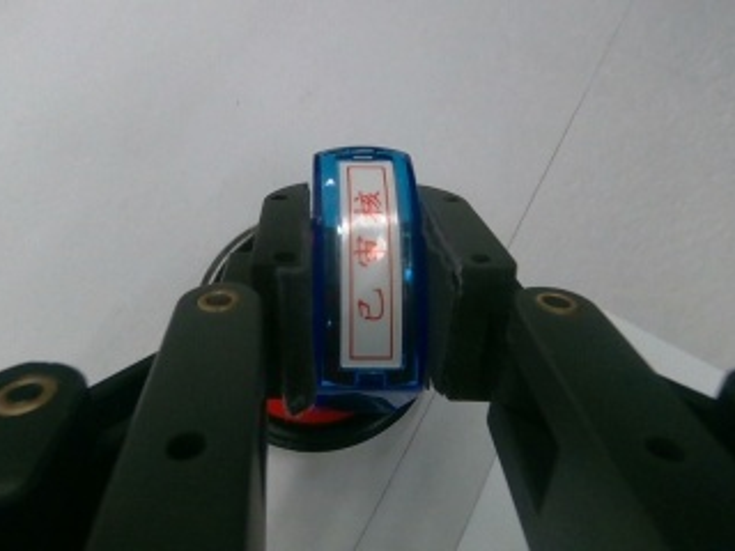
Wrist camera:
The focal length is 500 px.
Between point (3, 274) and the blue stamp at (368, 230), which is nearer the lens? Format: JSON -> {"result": "blue stamp at (368, 230)"}
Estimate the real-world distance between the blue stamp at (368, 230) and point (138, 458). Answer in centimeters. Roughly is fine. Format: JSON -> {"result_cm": 5}
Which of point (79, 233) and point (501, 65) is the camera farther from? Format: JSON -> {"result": "point (501, 65)"}
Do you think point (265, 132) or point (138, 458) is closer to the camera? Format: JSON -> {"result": "point (138, 458)"}
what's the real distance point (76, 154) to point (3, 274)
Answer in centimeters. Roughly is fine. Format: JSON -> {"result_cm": 5}
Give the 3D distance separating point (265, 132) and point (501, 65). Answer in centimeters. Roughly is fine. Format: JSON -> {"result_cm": 9}
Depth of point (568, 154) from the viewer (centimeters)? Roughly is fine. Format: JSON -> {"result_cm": 18}
